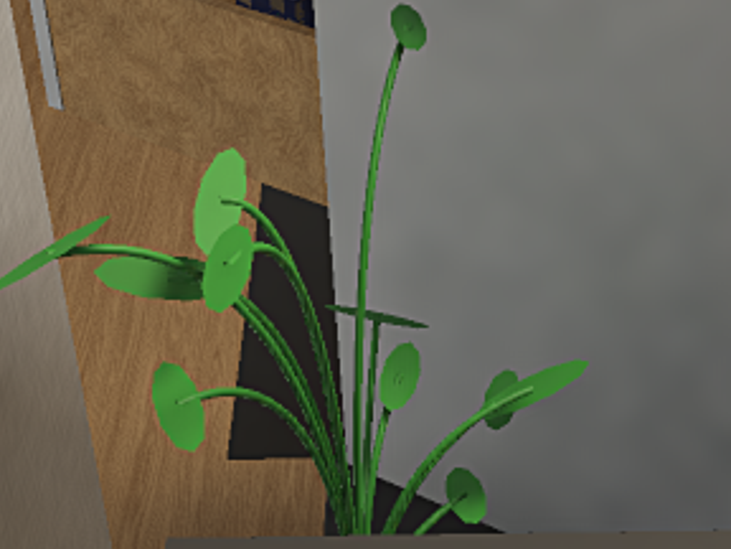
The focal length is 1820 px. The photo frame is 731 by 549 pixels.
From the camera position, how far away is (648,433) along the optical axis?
958mm

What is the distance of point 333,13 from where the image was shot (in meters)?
0.940

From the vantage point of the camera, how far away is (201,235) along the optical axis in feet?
2.382

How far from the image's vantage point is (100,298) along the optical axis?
2.896 m

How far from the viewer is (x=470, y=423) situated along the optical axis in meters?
0.852

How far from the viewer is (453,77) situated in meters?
0.913

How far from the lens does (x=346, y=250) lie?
1.027 meters

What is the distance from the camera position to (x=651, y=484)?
38.45 inches
